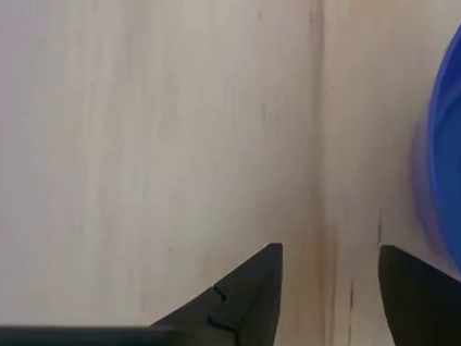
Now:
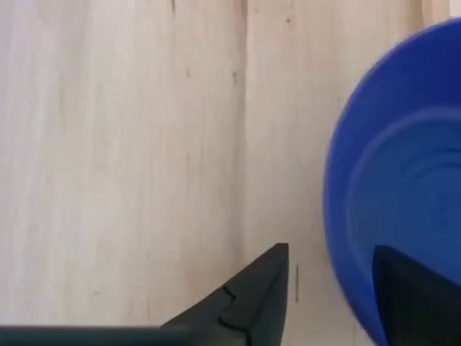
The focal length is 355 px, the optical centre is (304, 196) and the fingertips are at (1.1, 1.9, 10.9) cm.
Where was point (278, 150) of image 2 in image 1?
[360, 98]
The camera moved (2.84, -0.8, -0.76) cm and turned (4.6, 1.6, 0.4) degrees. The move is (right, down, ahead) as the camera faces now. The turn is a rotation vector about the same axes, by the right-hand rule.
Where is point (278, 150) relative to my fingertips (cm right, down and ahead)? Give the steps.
Same point in image 1: (360, 98)
Lens distortion: small
Without the rotation = (360, 98) rotated by (-4.6, -1.6, -0.4) degrees = (348, 128)
Shift in x = 348 - 278 = 70 px
Pixels from centre = 348 - 304 = 44 px
Depth = (focal length * move right - pixels from centre * move ahead) / shift = (355 * 2.84 - 44 * (-0.76)) / 70 = (1008.2 - (-33.44)) / 70 = 1041.64 / 70 = 14.9 cm
Right of the camera = (x - centre x) * depth / focal length = (278 - 304) * 14.9 / 355 = -1.1 cm
Down from the camera = (y - centre y) * depth / focal length = (150 - 196) * 14.9 / 355 = -1.9 cm
From the fingertips = (right, down, depth) - fingertips = (-1.1, -1.9, 14.9) - (1.1, 1.9, 10.9) = (-2.2, -3.8, 4.0) cm
Between the fingers? no
